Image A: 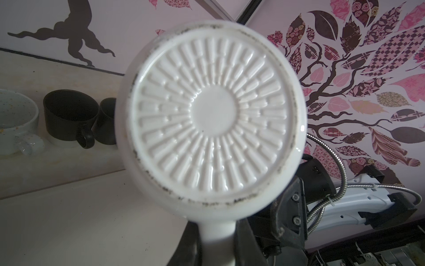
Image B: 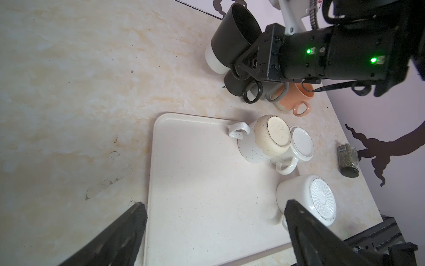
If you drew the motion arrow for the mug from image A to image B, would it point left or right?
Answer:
Right.
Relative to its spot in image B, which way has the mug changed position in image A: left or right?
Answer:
Left.
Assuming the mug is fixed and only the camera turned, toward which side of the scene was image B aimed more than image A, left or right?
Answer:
Left.
